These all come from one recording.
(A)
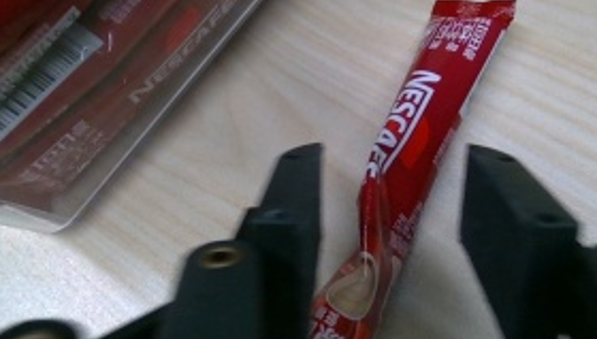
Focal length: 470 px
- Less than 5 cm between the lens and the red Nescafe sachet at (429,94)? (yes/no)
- no
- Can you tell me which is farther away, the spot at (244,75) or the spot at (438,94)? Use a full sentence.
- When the spot at (244,75) and the spot at (438,94) are compared by camera distance, the farther is the spot at (244,75).
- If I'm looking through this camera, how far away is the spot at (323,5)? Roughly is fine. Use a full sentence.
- The picture puts the spot at (323,5) at a depth of 15 cm.
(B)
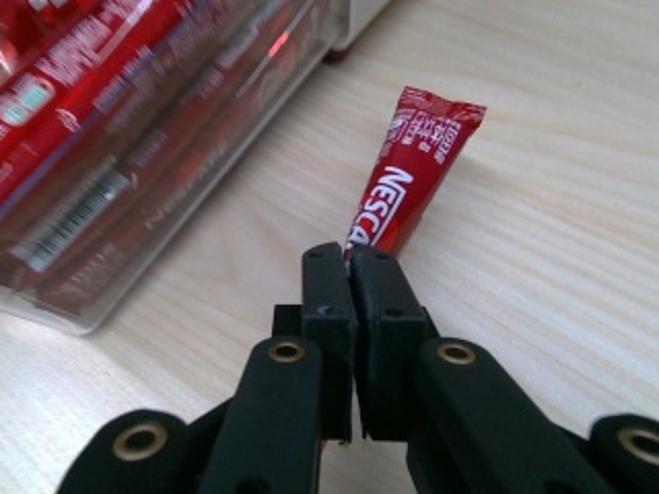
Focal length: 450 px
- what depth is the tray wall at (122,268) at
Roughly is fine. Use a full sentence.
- The camera is separated from the tray wall at (122,268) by 14 cm.
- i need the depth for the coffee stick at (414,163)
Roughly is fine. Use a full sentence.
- From the viewpoint of this photo, the coffee stick at (414,163) is 12 cm away.
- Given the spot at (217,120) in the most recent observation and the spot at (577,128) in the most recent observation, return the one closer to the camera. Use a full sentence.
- Between the spot at (217,120) in the most recent observation and the spot at (577,128) in the most recent observation, the one closer to the camera is the spot at (217,120) in the most recent observation.
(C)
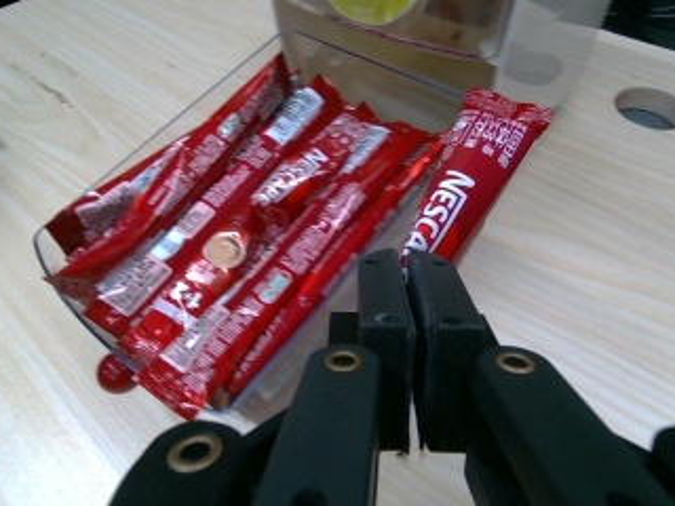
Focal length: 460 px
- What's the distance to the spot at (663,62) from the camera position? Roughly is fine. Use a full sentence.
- Measured from the camera, the spot at (663,62) is 34 cm away.
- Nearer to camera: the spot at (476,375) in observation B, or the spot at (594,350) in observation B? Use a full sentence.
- Between the spot at (476,375) in observation B and the spot at (594,350) in observation B, the lens is nearest to the spot at (476,375) in observation B.
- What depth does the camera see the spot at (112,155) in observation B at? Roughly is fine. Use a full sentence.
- In camera coordinates, the spot at (112,155) in observation B has a depth of 11 cm.
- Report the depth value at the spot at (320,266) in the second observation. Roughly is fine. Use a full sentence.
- The distance between the lens and the spot at (320,266) in the second observation is 10 cm.
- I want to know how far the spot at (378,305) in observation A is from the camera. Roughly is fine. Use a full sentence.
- Seen from the camera, the spot at (378,305) in observation A lies at a depth of 10 cm.
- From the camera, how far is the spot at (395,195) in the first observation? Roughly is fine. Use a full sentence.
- From where the picture was taken, the spot at (395,195) in the first observation is about 11 cm away.
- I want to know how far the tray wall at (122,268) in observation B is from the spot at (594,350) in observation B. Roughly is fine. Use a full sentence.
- As the crow flies, the tray wall at (122,268) in observation B to the spot at (594,350) in observation B is 15 cm.
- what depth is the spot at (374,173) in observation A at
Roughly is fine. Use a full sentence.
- Looking through the camera, the spot at (374,173) in observation A is about 11 cm away.
